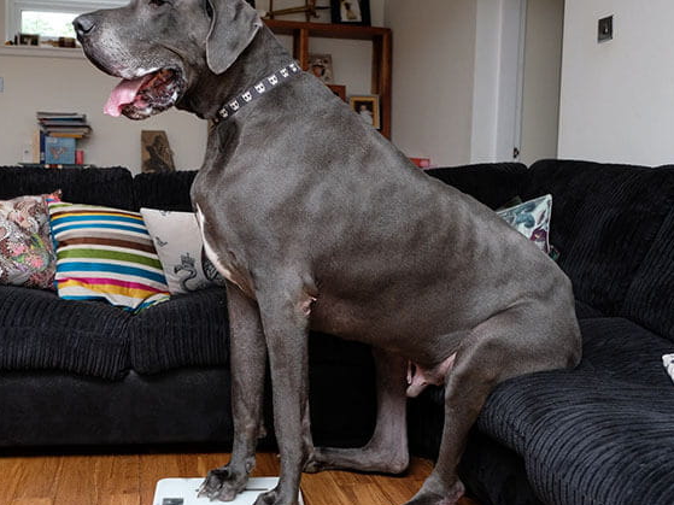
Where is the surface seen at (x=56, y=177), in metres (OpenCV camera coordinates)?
(-0.97, -0.26, 3.16)

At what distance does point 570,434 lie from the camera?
165 centimetres

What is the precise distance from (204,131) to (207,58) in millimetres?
5025

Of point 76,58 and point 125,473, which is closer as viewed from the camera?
point 125,473

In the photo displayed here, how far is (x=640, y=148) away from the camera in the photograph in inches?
139

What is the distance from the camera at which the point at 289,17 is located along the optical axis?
23.4 feet

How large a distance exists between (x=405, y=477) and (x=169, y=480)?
2.06 feet

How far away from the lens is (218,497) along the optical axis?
2.12 meters

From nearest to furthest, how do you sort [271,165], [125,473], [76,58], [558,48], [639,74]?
[271,165] → [125,473] → [639,74] → [558,48] → [76,58]

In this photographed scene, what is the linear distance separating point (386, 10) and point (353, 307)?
563cm

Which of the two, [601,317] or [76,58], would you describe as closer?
[601,317]

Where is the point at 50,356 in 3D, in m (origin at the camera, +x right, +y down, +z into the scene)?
(-0.76, 0.28, 2.42)

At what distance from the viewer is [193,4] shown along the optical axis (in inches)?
74.2

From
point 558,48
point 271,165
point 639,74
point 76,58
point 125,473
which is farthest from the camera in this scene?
point 76,58

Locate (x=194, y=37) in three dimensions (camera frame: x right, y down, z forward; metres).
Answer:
(-0.29, -0.44, 1.89)

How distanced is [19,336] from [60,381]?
0.16m

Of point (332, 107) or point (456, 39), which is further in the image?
point (456, 39)

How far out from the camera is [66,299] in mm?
2635

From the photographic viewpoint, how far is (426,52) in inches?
249

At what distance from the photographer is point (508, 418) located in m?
1.88

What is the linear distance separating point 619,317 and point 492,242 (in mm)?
710

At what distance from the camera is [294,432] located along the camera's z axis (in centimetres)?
195

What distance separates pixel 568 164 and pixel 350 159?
1.45 m
